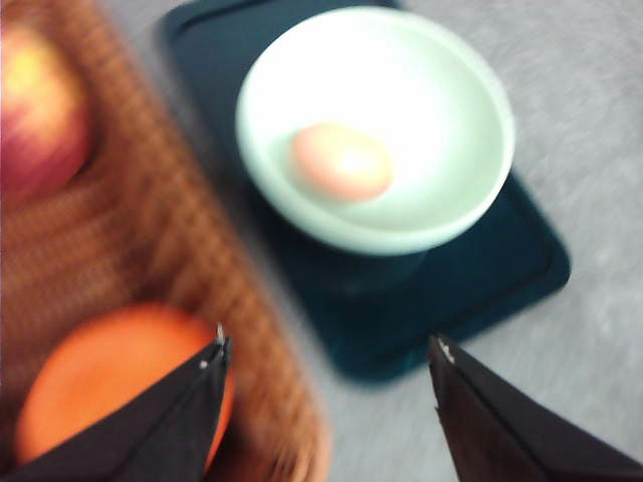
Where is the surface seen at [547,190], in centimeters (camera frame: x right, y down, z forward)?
(14.2, -3.4, 30.7)

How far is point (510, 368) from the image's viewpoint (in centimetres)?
26.7

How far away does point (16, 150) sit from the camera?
0.650ft

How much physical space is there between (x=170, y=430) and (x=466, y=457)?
0.207 feet

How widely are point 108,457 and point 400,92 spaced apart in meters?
0.264

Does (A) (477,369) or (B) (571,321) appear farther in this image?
(B) (571,321)

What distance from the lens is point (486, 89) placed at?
0.259 meters

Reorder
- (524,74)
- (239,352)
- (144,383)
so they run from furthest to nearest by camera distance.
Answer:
(524,74)
(239,352)
(144,383)

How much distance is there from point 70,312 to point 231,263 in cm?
9.7

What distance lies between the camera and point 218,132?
0.281 metres

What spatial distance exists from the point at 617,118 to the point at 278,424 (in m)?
0.317

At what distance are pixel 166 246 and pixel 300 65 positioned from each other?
5.01 inches

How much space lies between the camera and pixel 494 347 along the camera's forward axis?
10.61 inches

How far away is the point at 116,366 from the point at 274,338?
60 mm

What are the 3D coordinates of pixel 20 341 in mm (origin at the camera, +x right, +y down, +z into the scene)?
(-152, 49, 222)

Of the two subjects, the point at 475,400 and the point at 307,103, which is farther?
the point at 307,103

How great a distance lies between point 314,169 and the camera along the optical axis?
0.253m

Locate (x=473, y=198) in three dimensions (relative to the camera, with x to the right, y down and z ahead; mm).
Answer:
(72, -22, 238)

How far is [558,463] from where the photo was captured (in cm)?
7.2

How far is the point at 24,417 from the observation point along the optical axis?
0.172 metres

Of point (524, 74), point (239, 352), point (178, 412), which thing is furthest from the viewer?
point (524, 74)

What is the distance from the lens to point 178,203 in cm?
20.2
